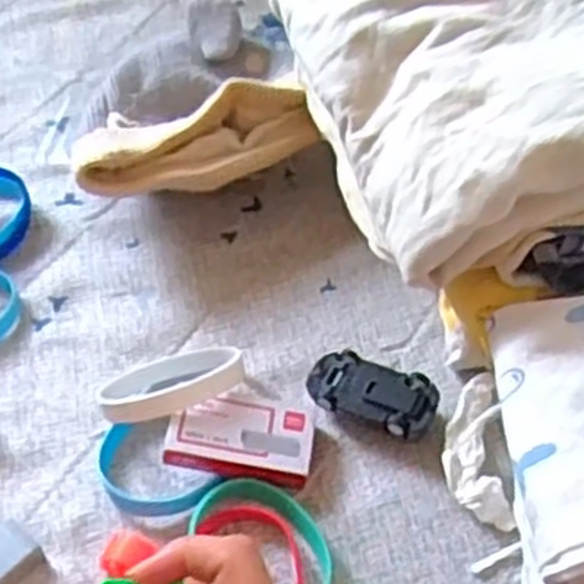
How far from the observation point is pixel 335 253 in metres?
0.548

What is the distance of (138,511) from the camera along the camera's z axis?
45.8 cm

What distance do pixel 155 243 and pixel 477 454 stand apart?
0.234 metres

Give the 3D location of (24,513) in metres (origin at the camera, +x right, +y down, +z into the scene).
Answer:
(-0.128, 0.105, 0.465)

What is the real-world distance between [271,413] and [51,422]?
11.8 cm

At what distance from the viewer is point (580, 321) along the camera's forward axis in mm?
396

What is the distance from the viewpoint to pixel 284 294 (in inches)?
21.06

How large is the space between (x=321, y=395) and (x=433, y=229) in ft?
0.379

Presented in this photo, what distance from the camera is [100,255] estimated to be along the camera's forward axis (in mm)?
568

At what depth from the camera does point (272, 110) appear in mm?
558

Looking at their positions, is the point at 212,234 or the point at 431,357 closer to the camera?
the point at 431,357

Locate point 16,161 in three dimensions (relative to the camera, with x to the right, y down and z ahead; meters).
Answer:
(-0.177, -0.084, 0.626)

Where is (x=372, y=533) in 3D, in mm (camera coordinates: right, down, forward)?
(37, 111, 438)

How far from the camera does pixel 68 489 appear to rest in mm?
472

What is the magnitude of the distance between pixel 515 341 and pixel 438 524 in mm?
99

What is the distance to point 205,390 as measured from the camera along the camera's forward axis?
1.532 ft

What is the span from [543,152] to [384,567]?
0.642 feet

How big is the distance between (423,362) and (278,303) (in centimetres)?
9.0

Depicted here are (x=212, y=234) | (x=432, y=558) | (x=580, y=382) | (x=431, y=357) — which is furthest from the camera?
(x=212, y=234)

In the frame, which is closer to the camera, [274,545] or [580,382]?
[580,382]

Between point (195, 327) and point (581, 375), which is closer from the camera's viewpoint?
point (581, 375)

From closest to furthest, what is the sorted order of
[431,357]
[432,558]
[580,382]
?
[580,382] < [432,558] < [431,357]

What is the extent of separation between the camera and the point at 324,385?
47.2cm
